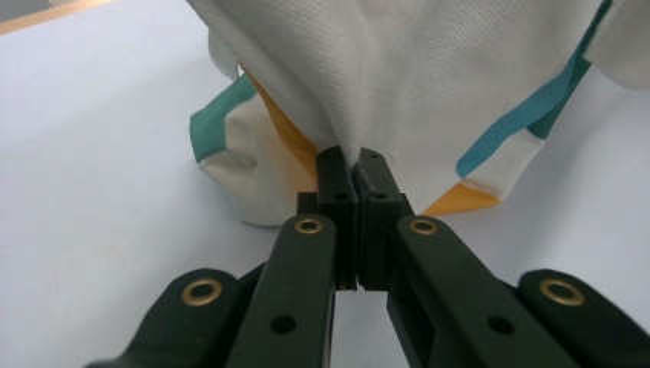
closer: pixel column 572, row 193 or pixel column 256, row 52: pixel column 256, row 52
d(pixel column 80, row 65, pixel column 572, row 193): 37 cm
pixel column 494, row 213 distance from viewpoint: 20 cm
